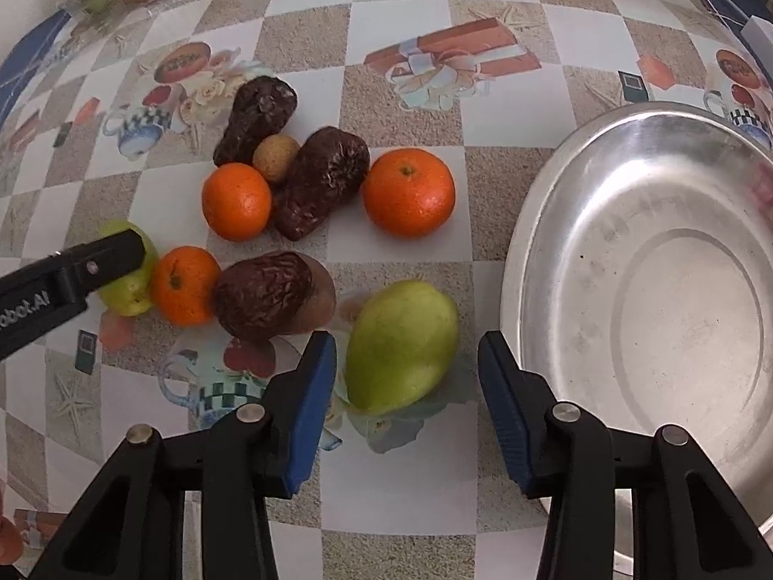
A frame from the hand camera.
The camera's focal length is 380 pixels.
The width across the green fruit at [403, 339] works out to 4 cm.
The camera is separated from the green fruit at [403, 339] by 12 cm.
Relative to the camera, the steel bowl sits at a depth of 16 cm.
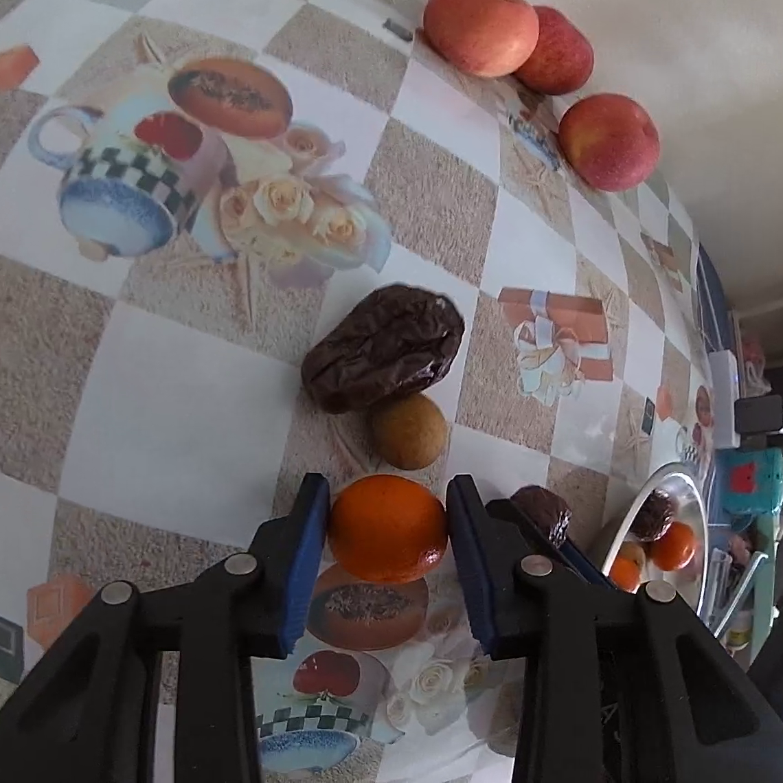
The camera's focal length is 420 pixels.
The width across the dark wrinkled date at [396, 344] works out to 3 cm.
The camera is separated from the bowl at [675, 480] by 23 cm.
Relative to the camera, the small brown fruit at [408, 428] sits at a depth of 13 cm.
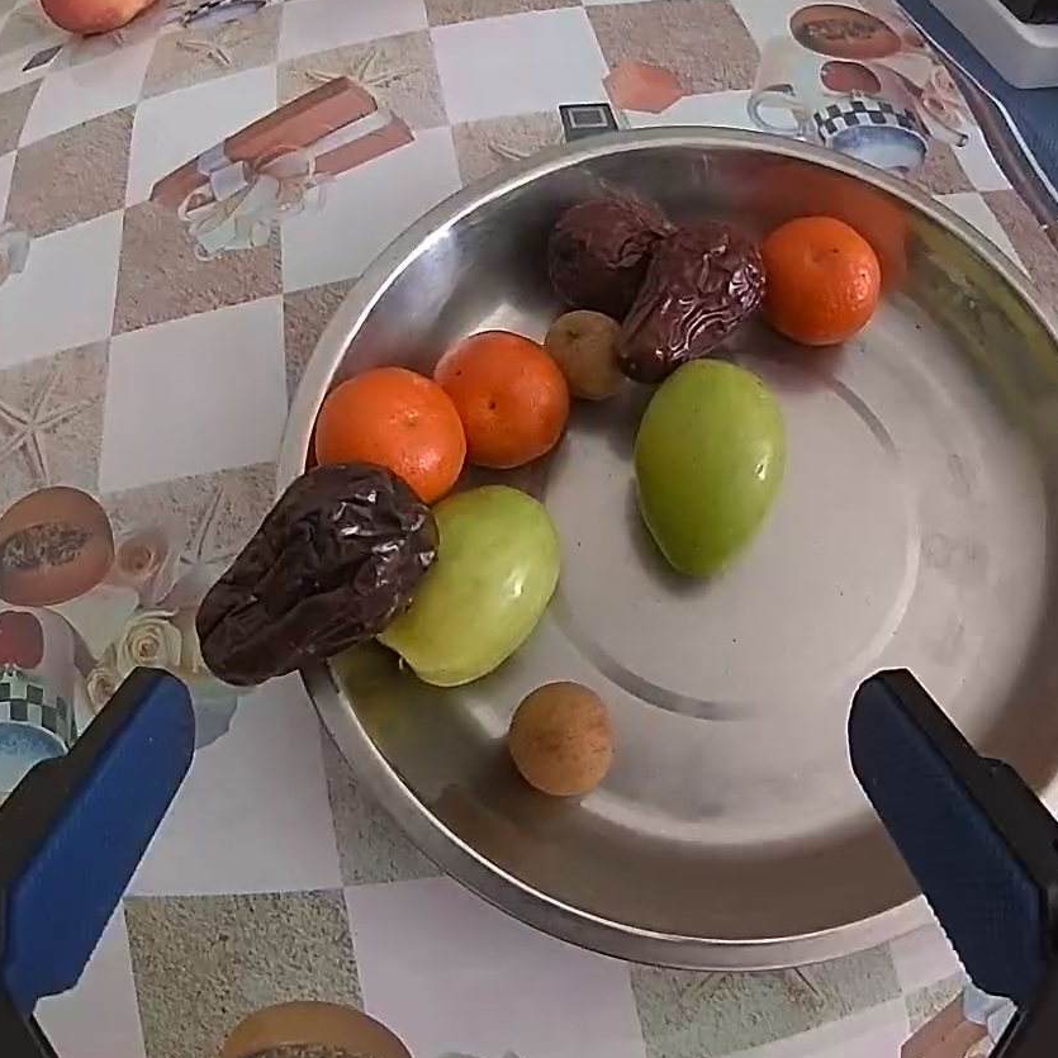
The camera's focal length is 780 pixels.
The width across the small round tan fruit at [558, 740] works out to 2 cm.
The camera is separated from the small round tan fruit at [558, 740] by 16 cm.
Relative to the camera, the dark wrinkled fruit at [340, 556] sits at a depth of 14 cm.
